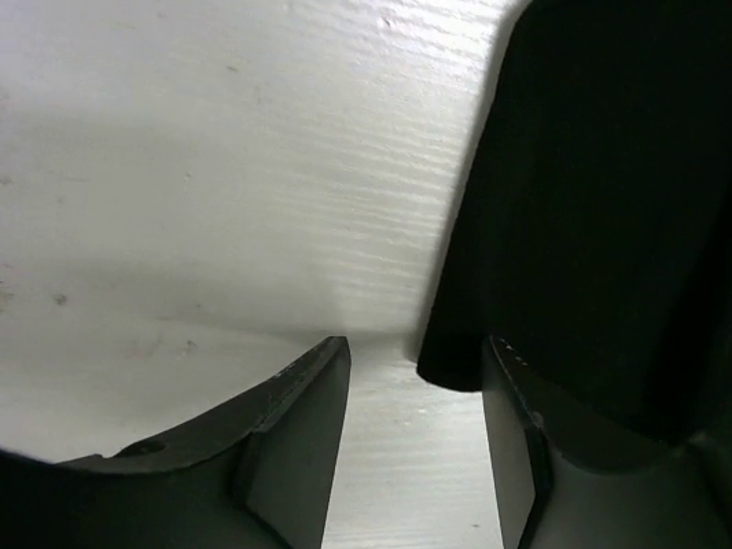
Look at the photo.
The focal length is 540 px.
> How far left or right of the fingertips is the dark fabric located at (x=666, y=224)? Reply in plain English.
About 8.0 centimeters to the right.
> Is the gripper going to be short of the dark fabric located at (x=666, y=224) even after moving 2 centimeters in the direction it points? Answer yes or no.
yes
